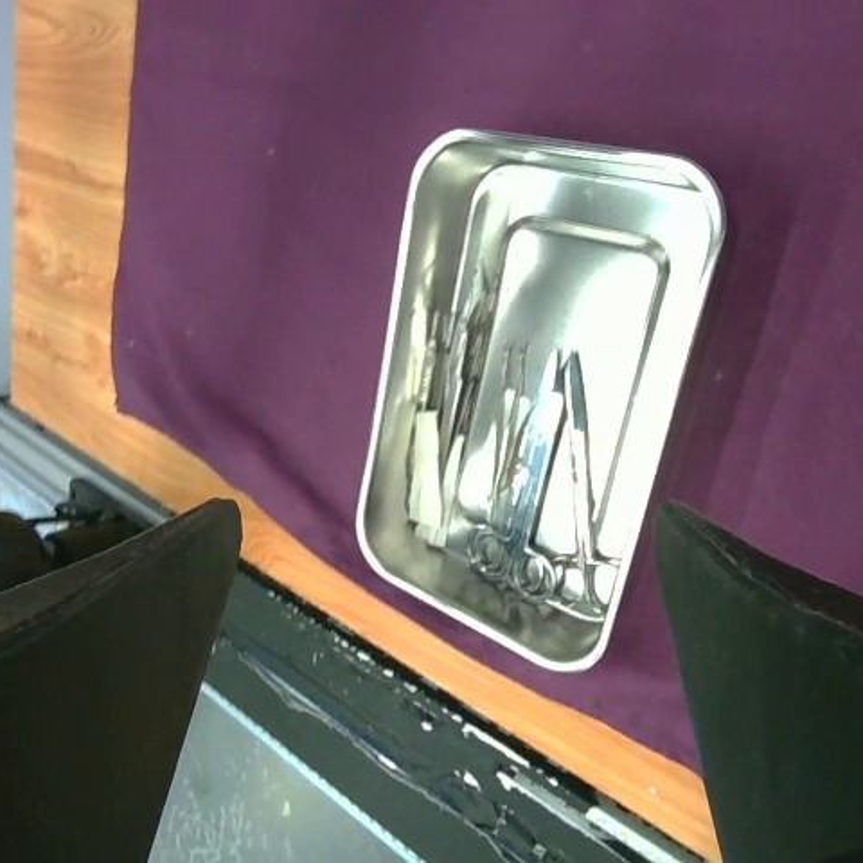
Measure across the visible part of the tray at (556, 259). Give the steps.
True size ≈ 24.1 cm
Edges: (453, 617), (584, 146)
Size in the image = √((584 - 453)² + (617 - 146)²) = 489 px
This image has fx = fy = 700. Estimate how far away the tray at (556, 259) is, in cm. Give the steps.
Distance from the camera = focal length · true size / size in the image = 700 · 24.1 / 489 = 34.5 cm
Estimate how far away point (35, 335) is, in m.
0.696
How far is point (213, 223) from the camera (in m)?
0.506
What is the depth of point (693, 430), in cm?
32.9
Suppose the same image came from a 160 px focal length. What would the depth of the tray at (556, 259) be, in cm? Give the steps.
Distance from the camera = focal length · true size / size in the image = 160 · 24.1 / 489 = 7.9 cm
